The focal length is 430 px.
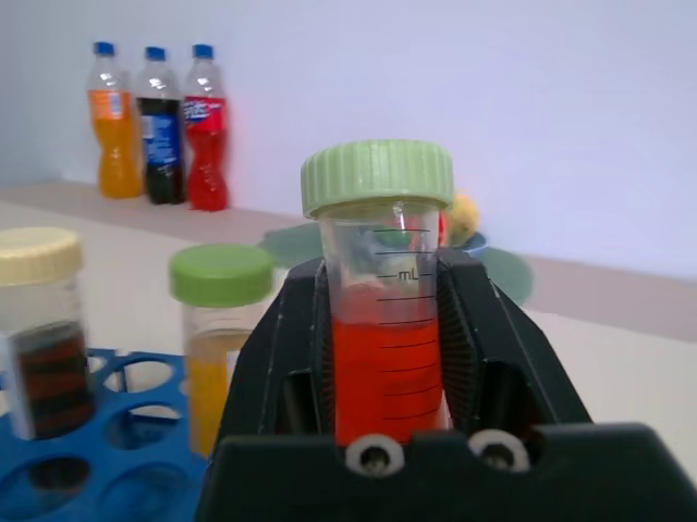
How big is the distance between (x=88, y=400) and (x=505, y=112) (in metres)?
0.557

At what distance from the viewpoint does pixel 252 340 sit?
7.1 centimetres

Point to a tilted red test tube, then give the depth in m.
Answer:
(384, 360), 0.088 m

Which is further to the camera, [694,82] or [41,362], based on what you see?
[694,82]

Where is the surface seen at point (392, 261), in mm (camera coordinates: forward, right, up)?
(85, 10, 0)

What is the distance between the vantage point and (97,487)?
150 mm

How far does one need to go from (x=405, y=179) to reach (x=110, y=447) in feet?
0.532

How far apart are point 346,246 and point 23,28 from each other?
3.458 ft

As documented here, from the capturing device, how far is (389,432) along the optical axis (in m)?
0.089

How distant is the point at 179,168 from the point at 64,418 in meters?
0.644

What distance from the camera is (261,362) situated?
0.218ft

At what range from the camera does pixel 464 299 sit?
0.077 m

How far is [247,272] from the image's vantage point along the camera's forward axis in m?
0.145

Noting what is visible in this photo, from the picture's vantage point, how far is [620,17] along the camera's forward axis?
0.484 m

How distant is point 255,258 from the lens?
0.153 m

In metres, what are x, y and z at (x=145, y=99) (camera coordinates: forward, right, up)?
(0.696, -0.321, 0.263)

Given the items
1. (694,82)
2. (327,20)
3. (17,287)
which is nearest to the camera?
(17,287)

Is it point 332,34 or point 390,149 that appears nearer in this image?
point 390,149
